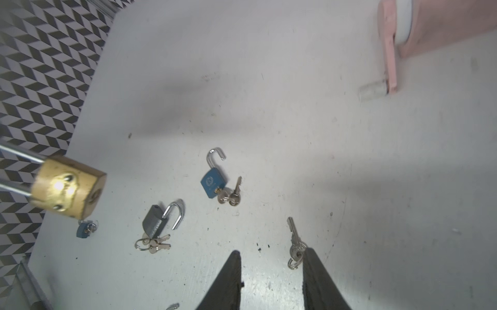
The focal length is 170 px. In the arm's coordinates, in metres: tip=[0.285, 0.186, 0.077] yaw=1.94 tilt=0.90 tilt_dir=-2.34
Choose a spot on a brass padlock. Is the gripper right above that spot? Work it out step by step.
Brass padlock: pixel (66, 190)
Where the gripper would land: (265, 263)
Offset right in the picture ≈ -0.092 m
Offset up in the picture ≈ 0.037 m
Picture right, in the arm's axes = (cos(yaw), sin(yaw)) = (cos(1.94), sin(1.94)) = (-0.361, 0.933)
Picture up, in the arm's axes = (-sin(yaw), cos(yaw)) = (-0.933, -0.361)
Move = offset right × picture right + offset up × picture up = -0.092 × (-0.361, 0.933) + 0.037 × (-0.933, -0.361) = (-0.001, -0.099) m
New position = tip + move = (0.285, 0.186) + (-0.001, -0.099) = (0.284, 0.087) m
Distance to move = √((-0.001)² + (-0.099)²) = 0.099 m
Lined up (within 0.02 m)? 0.099 ≥ 0.02, so no
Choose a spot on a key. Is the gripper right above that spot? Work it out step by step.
Key: pixel (235, 195)
Where the gripper would land: (265, 263)
Offset right in the picture ≈ -0.066 m
Offset up in the picture ≈ 0.047 m
Picture right, in the arm's axes = (cos(yaw), sin(yaw)) = (cos(1.94), sin(1.94)) = (-0.361, 0.933)
Picture up, in the arm's axes = (-sin(yaw), cos(yaw)) = (-0.933, -0.361)
Move = offset right × picture right + offset up × picture up = -0.066 × (-0.361, 0.933) + 0.047 × (-0.933, -0.361) = (-0.020, -0.079) m
New position = tip + move = (0.285, 0.186) + (-0.020, -0.079) = (0.265, 0.107) m
Distance to move = √((-0.020)² + (-0.079)²) = 0.081 m
Lined up (within 0.02 m)? 0.081 ≥ 0.02, so no
